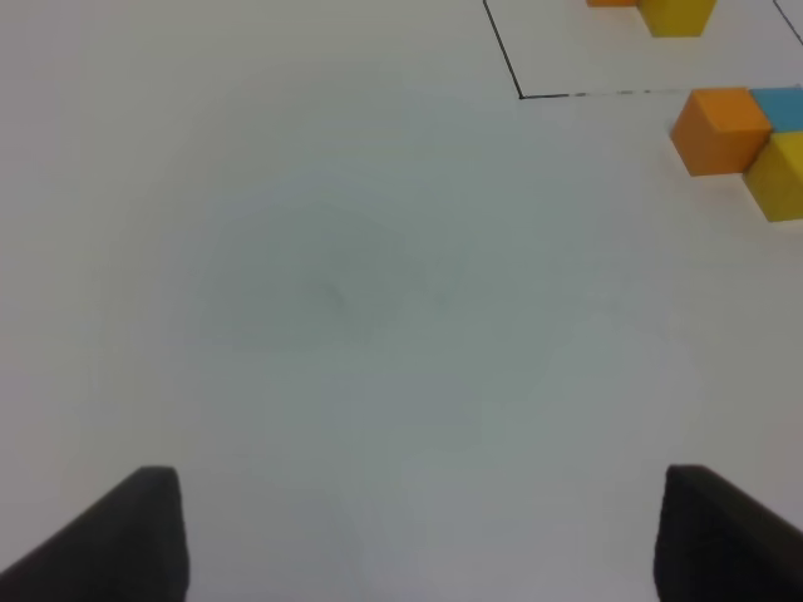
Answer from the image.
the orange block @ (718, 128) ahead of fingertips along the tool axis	36.8 centimetres
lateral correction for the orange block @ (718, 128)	Right: 18.7 centimetres
